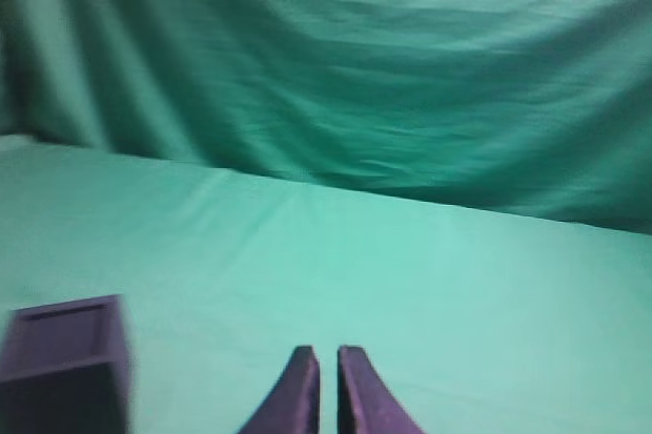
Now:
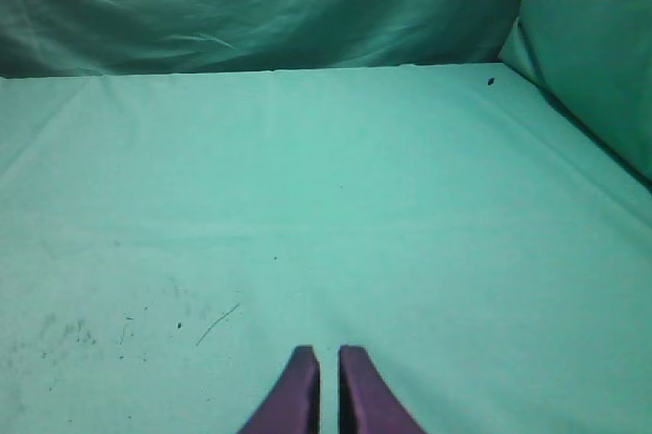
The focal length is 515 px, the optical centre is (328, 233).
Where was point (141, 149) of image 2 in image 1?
[329, 268]
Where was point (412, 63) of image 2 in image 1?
[583, 222]
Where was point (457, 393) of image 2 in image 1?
out of view
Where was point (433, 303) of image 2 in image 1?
out of view
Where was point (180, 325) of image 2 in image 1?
out of view
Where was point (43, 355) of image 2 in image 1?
out of view
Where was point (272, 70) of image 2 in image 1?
[451, 205]
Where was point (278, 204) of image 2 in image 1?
[438, 357]
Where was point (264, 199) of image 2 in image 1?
[426, 348]
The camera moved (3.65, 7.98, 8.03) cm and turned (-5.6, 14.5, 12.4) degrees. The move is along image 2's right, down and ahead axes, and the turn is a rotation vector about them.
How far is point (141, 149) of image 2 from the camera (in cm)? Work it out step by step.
Match in image 1: (329, 268)
Lens distortion: small
Without the rotation = (329, 268) rotated by (5.6, -14.5, -12.4) degrees = (199, 231)
Shift in y = 231 - 149 = 82 px
Pixels from centre = 231 - 233 = -2 px
Depth = (focal length * move down - pixels from centre * move ahead) / shift = (515 * 7.98 - (-2) * 8.03) / 82 = (4109.7 - (-16.06)) / 82 = 4125.76 / 82 = 50.3 cm
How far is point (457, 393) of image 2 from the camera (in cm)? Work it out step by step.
Match in image 1: out of view, so can't triangulate
Depth by eye ~ 26.7 cm
